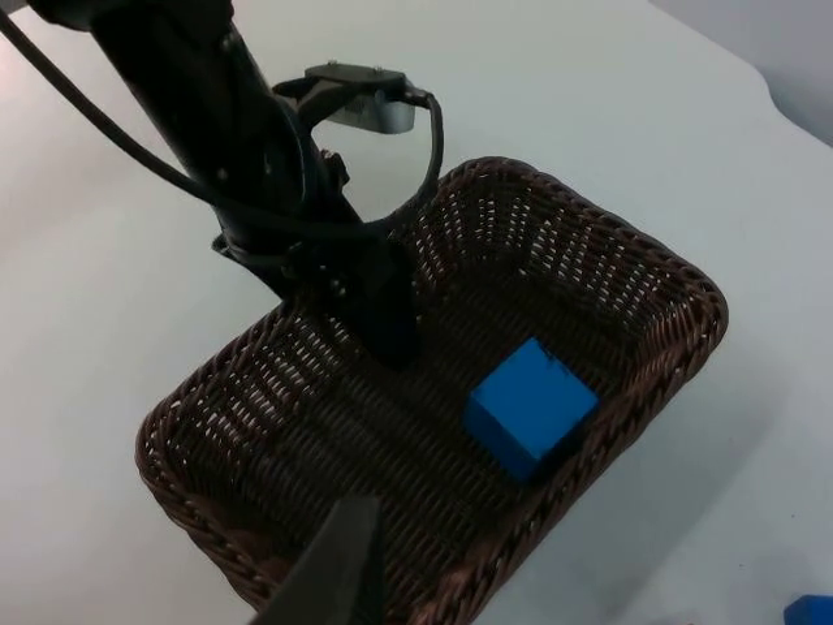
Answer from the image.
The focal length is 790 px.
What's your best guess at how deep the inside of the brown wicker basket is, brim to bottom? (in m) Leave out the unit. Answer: 0.06
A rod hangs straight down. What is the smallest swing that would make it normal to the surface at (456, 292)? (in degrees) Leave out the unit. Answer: 4
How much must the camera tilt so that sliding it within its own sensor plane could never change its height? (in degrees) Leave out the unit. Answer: 34
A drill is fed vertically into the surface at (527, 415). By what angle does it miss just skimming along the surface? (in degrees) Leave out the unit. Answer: 85
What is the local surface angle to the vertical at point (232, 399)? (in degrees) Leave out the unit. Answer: 20
